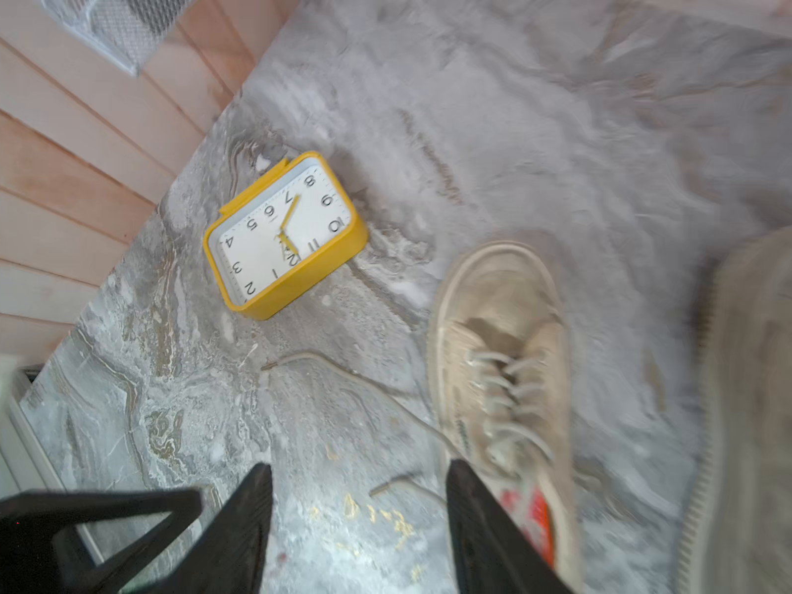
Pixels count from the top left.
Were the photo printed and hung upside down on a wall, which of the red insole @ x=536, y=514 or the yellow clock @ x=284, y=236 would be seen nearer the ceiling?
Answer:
The red insole
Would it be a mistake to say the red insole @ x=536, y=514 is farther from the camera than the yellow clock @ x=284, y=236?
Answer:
Yes
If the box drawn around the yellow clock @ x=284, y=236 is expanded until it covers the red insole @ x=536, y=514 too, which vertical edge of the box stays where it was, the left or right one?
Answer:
Left
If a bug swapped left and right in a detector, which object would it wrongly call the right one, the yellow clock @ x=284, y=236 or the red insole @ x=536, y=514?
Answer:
The yellow clock
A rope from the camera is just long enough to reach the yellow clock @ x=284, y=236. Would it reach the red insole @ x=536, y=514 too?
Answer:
Yes
